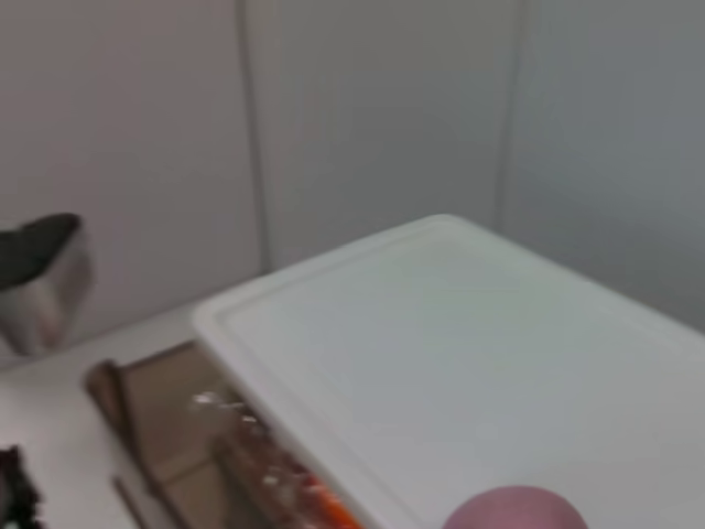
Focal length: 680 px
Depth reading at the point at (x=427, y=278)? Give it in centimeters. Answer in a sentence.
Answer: The photo places the point at (x=427, y=278) at a depth of 44.1 centimetres.
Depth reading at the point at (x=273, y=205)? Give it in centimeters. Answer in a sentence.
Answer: The photo places the point at (x=273, y=205) at a depth of 87.4 centimetres.
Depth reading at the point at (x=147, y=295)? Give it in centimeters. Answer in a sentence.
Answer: The photo places the point at (x=147, y=295) at a depth of 81.0 centimetres.
